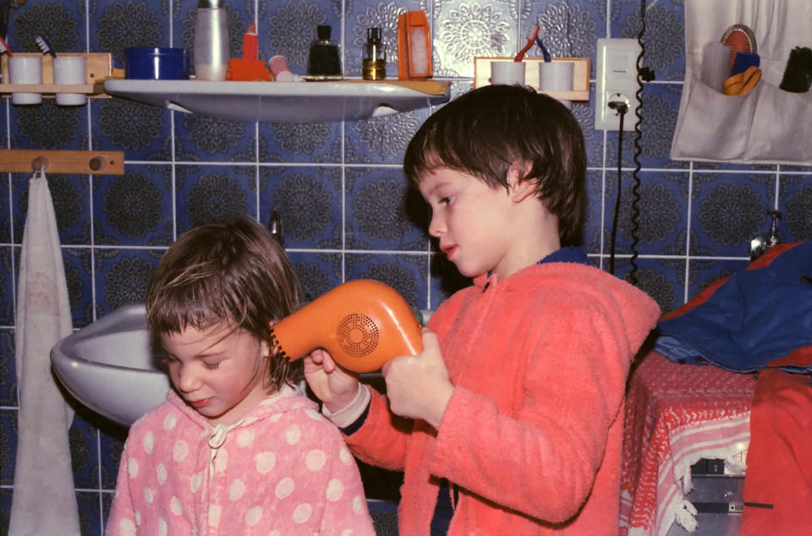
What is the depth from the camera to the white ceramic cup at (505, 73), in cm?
193.9
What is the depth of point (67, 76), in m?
2.01
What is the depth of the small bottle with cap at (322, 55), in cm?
196.0
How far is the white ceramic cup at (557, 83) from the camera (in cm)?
194.8
